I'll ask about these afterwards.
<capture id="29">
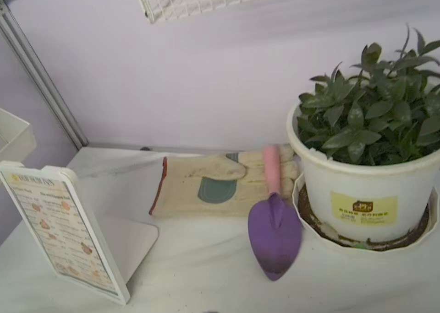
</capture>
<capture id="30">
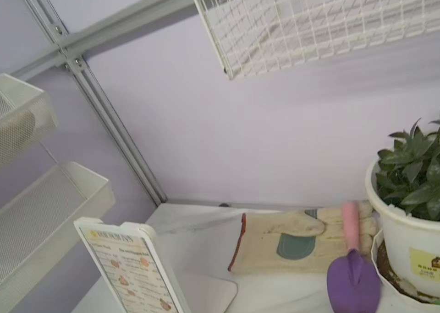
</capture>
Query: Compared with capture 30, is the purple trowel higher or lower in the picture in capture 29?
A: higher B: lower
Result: A: higher
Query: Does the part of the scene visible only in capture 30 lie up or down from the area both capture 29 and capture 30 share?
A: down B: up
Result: B: up
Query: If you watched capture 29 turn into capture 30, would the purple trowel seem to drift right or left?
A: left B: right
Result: B: right
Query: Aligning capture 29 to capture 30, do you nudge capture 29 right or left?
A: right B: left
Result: A: right
